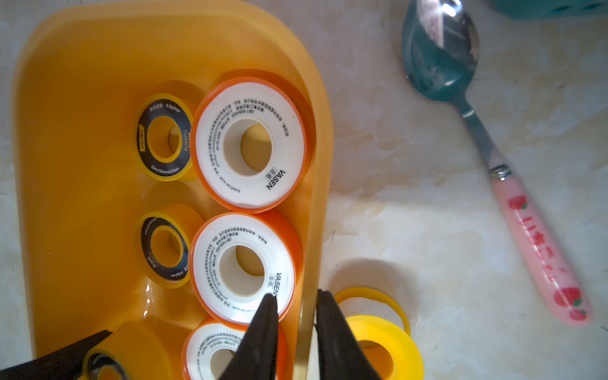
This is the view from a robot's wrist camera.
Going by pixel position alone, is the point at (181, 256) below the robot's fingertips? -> No.
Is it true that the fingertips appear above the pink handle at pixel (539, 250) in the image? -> No.
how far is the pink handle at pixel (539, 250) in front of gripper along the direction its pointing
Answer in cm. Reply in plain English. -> The forward distance from the fingertips along the gripper's axis to the pink handle at pixel (539, 250) is 2.3 cm.
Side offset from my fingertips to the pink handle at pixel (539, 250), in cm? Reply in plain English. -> Centering the tool tip on the pink handle at pixel (539, 250) calls for a sideways translation of 12.4 cm to the right.
